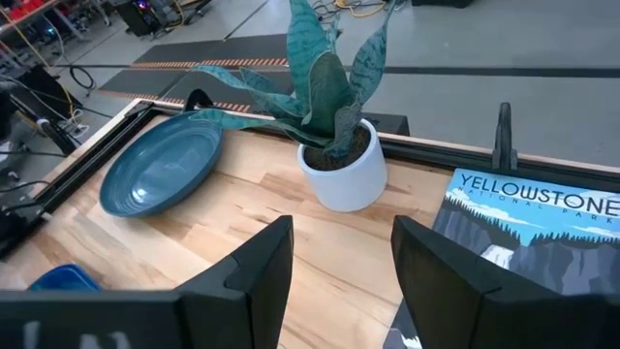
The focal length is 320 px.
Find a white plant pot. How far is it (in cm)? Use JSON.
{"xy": [350, 187], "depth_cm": 36.4}
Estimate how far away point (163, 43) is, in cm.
452.4
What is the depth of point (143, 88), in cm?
360.8
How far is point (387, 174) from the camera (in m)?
0.416
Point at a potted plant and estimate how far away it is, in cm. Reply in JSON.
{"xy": [327, 92], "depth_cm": 24.9}
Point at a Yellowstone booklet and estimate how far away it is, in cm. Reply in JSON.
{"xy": [539, 226], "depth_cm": 30.7}
